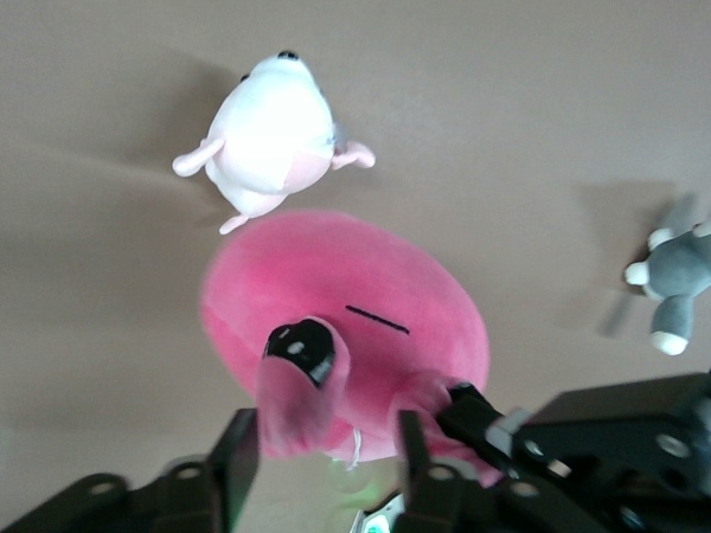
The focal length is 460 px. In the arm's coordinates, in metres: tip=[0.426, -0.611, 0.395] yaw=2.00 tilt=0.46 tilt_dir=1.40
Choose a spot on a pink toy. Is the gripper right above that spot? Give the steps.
Pink toy: at (298, 275)
Going straight down, the gripper lands at: (303, 406)
Offset right in the picture ≈ 0.018 m
Offset up in the picture ≈ 0.032 m
Picture right, in the arm's axes = (cos(yaw), sin(yaw)) = (cos(2.00), sin(2.00)) = (-0.416, 0.909)
Picture up, in the arm's axes = (-sin(yaw), cos(yaw)) = (-0.909, -0.416)
Move = offset right · picture right + offset up · picture up = 0.018 · (-0.416, 0.909) + 0.032 · (-0.909, -0.416) = (-0.037, 0.003) m
New position = tip + move = (0.426, -0.611) + (-0.037, 0.003) = (0.389, -0.608) m
Distance to move = √((-0.037)² + 0.003²) = 0.037 m
Lined up (within 0.02 m)? 0.037 ≥ 0.02, so no
